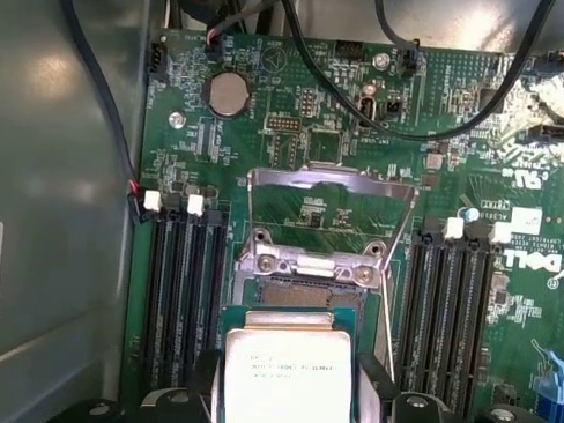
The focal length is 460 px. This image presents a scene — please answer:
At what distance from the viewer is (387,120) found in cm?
22.1

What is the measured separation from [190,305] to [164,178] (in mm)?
65

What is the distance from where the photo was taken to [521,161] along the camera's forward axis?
8.63 inches

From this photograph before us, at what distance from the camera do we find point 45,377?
0.16m

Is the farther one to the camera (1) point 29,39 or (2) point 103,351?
(2) point 103,351

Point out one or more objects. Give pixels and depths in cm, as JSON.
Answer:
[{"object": "socket", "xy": [305, 289], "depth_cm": 21.7}, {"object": "round coin battery", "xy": [228, 93], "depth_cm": 22.0}, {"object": "cpu", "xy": [289, 380], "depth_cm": 13.7}]

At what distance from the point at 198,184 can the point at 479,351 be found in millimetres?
157

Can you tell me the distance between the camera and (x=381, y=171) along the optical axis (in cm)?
22.2

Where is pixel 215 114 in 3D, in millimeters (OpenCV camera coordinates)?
(-33, -47, 224)

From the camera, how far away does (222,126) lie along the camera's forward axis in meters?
0.23

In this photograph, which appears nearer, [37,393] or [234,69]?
[37,393]

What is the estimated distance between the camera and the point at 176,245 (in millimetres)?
221

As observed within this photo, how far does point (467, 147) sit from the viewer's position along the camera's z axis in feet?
0.72

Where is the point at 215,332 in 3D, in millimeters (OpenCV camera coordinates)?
(-33, 60, 223)

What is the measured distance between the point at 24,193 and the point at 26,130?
0.02 m

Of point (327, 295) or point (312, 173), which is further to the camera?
point (327, 295)

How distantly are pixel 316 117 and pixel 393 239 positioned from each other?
6.9cm

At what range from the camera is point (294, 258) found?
21.4 centimetres
